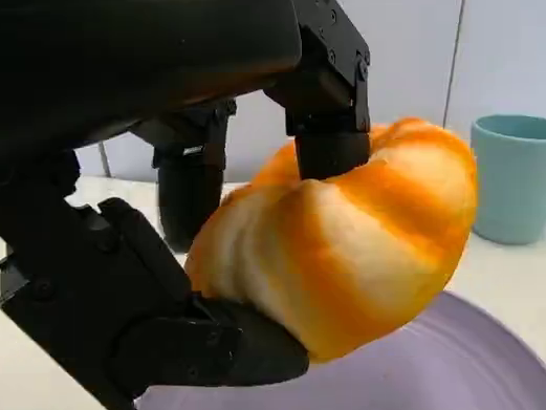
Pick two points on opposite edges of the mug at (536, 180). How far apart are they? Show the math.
Physical size ≈ 11.4 cm
Opposite edges: (536, 116), (536, 241)
Apparent size = 241 − 116 = 125 px
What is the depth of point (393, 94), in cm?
47.4
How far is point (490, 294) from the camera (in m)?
0.302
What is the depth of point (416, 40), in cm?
44.4
